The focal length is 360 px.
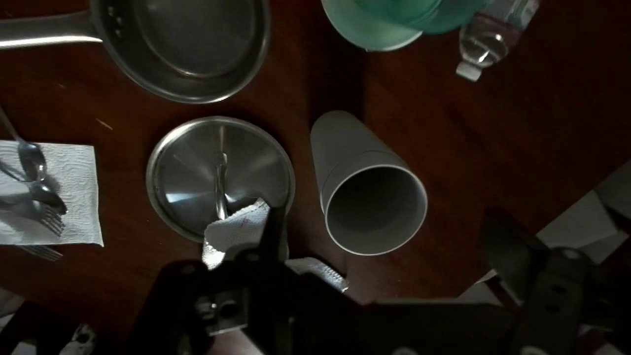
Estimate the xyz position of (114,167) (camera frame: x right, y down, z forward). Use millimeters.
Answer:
(-259, -15, 461)

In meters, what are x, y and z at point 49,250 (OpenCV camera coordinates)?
(-0.369, 0.098, 0.499)

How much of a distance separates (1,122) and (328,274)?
1.558ft

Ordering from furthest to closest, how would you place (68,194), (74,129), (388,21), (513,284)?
(68,194), (74,129), (388,21), (513,284)

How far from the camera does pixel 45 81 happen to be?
407 millimetres

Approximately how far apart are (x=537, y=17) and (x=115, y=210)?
1.982ft

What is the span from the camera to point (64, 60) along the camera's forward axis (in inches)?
15.77

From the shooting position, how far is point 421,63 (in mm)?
462

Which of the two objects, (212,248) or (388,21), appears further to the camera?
(212,248)

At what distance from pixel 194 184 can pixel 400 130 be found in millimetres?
289

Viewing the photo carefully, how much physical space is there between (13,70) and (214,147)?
0.746 feet

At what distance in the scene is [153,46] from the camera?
0.398 m

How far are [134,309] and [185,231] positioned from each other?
0.179 m

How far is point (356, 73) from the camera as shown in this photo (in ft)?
1.493

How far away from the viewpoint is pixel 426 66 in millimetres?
464

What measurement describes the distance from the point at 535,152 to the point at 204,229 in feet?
1.665

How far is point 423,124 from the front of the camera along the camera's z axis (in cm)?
50.1

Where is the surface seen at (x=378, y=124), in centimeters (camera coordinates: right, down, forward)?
(8.3, -7.4, 49.1)

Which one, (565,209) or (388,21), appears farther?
(565,209)

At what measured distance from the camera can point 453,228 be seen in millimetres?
598

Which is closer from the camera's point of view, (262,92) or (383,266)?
(262,92)

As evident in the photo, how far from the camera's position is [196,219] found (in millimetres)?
508

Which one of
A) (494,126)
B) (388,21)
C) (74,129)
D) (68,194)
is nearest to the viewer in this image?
(388,21)
